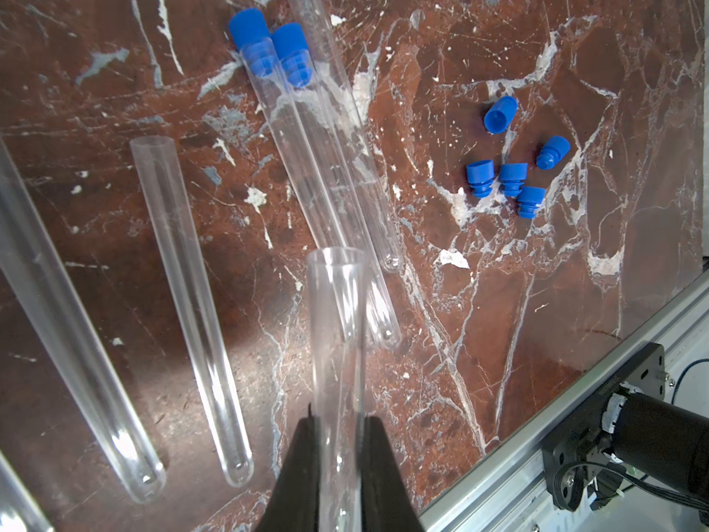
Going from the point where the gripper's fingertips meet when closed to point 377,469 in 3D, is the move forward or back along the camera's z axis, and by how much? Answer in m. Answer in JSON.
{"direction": "back", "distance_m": 0.024}

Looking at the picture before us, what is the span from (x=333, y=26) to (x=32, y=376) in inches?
7.68

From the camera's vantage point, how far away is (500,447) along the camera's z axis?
0.246m

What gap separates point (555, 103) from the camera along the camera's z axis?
23.8cm

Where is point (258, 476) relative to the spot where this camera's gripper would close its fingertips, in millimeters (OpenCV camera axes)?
(-46, 53, 59)

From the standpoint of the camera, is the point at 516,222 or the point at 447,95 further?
the point at 516,222

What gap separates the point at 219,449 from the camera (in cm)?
14.4

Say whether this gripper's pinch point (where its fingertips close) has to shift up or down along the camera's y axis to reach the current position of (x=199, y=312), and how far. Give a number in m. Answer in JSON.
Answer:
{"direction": "up", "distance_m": 0.030}

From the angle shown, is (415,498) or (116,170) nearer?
(116,170)

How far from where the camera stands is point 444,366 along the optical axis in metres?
0.209

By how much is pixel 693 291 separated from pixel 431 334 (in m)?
0.424

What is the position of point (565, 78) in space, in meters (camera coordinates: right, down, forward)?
(0.164, -0.138, 0.240)

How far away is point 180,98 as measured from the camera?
123 mm

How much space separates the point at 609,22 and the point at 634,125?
91 millimetres

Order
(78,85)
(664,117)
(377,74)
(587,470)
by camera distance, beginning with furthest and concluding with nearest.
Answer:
1. (664,117)
2. (587,470)
3. (377,74)
4. (78,85)

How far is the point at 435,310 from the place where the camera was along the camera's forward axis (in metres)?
0.200

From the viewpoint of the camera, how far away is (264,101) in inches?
5.36

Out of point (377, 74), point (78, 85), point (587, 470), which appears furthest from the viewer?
point (587, 470)

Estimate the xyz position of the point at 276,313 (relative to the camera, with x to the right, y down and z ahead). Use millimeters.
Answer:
(-40, 23, 151)

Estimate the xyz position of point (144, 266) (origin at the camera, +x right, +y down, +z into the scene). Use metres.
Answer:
(-0.089, 0.000, 0.122)

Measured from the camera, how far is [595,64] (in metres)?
0.256

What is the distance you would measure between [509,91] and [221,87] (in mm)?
191

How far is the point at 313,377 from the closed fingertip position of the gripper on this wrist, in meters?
0.062

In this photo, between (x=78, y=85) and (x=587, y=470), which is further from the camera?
(x=587, y=470)

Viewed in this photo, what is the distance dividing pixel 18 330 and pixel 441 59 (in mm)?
240

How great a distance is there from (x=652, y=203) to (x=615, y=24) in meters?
0.170

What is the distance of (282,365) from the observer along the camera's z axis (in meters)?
0.155
